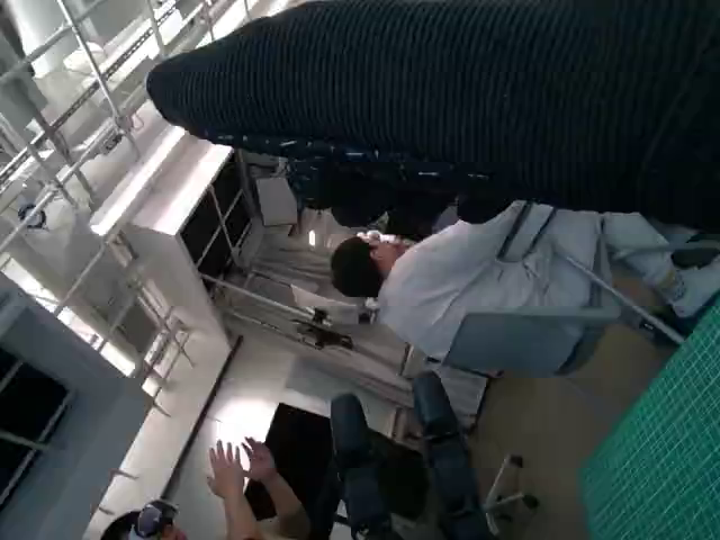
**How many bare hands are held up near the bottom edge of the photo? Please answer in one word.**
Two

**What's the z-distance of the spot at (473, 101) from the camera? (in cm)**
The spot at (473, 101) sits about 8.1cm away.

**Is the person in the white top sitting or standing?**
The person in the white top is sitting.

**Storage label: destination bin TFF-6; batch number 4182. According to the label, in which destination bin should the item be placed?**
The item should be placed in destination bin TFF-6.

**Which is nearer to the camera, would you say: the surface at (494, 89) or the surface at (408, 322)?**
The surface at (494, 89) is closer to the camera.

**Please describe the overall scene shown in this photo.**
The photo is tilted sideways and shows an indoor workspace with people, chairs, desks and metal framework. A person with dark hair and a white top is on a grey chair, while another person wearing a cap is partly visible at the bottom. A dark ribbed surface fills much of the top, and a green surface with a grid pattern occupies the lower right corner.

